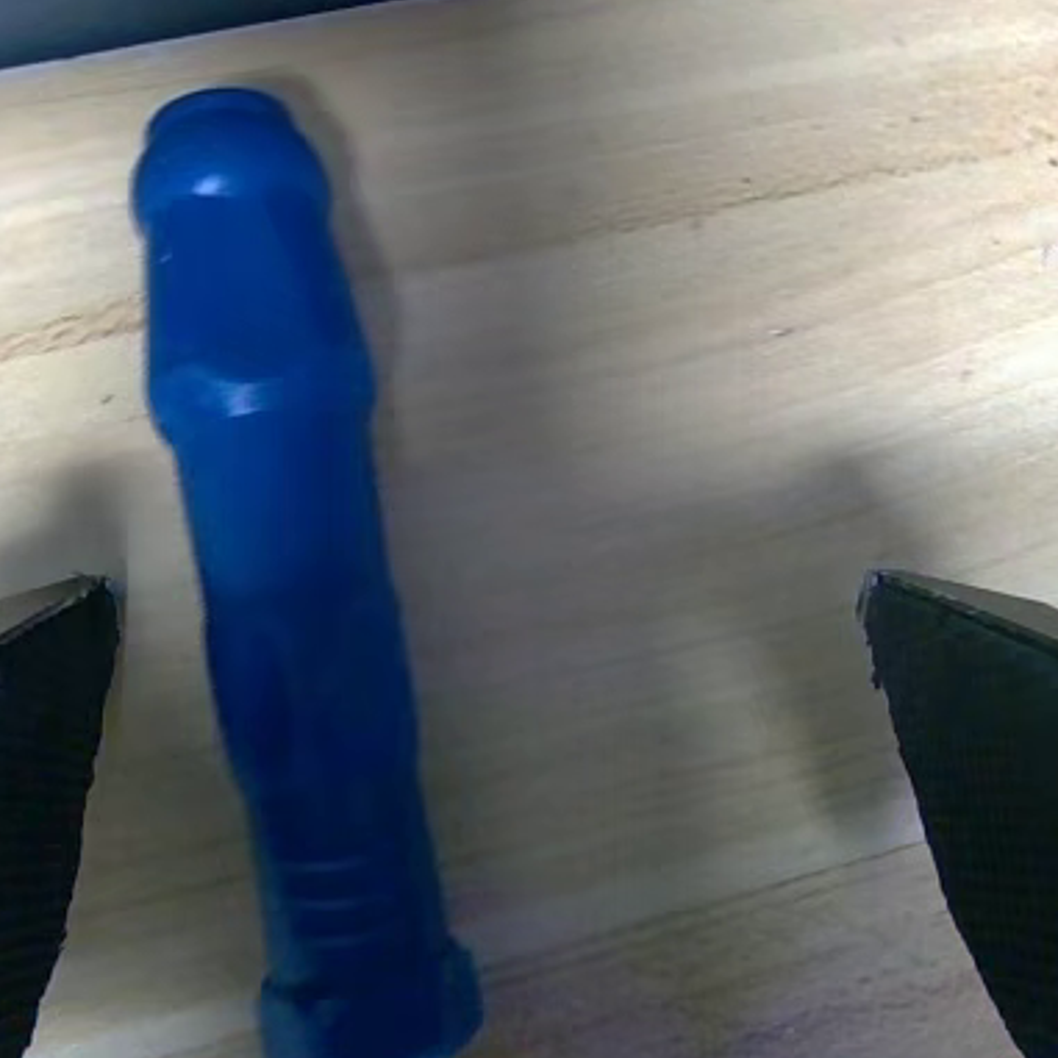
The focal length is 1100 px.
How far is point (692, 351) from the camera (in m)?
0.123
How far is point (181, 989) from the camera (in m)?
0.102
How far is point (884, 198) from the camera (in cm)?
13.0
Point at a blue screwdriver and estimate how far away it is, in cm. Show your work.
Location: (262, 384)
Edge pixels: (207, 650), (399, 617)
Apparent span = sqrt((399 - 207)^2 + (650 - 617)^2) = 195 px
Physical span: about 1.7 cm
Distance from the camera = focal length * physical span / apparent span = 1100 * 1.7 / 195 = 9.6 cm
